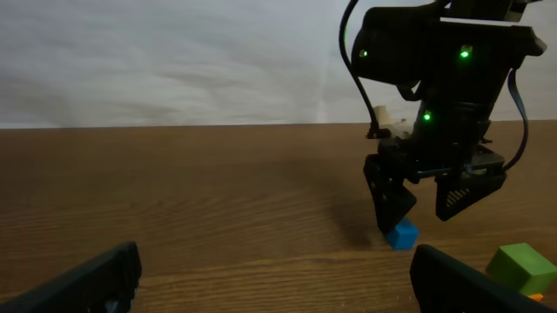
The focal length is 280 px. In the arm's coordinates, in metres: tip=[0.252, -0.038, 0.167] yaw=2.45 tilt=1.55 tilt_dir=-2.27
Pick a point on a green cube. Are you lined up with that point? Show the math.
Green cube: at (520, 266)
Spot straight below the gripper: below the image
Offset right in the image: about 0.197 m
Offset up in the image: about 0.099 m
Image right, in the arm's axes = (cos(yaw), sin(yaw)) = (cos(2.45), sin(2.45)) = (-0.770, 0.638)
Image up, in the arm's axes = (-sin(yaw), cos(yaw)) = (-0.638, -0.770)
Move = offset right * image right + offset up * image up = 0.197 * (-0.770, 0.638) + 0.099 * (-0.638, -0.770) = (-0.215, 0.049) m
Target = tip + move = (0.252, -0.038) + (-0.215, 0.049) = (0.037, 0.011) m
Length of the move = sqrt((-0.215)^2 + 0.049^2) = 0.221 m
Lined up (within 0.02 m)? 0.221 >= 0.02, so no
